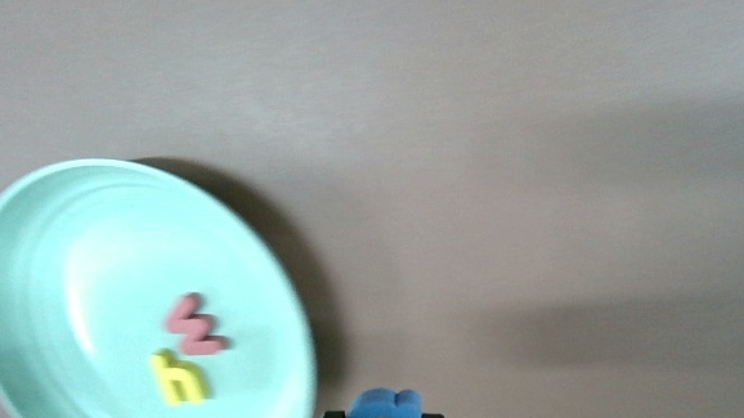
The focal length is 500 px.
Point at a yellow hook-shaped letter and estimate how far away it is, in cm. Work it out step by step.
Position in the image: (179, 378)
Edge pixels: (169, 351), (190, 402)
Apparent span = sqrt((190 - 169)**2 + (402 - 351)**2) = 55 px
Real span ~ 3.2 cm
Depth = focal length * real span / apparent span = 500 * 3.2 / 55 = 29.1 cm
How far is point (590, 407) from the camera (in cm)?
25.3
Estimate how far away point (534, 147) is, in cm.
22.3
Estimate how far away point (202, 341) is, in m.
0.271
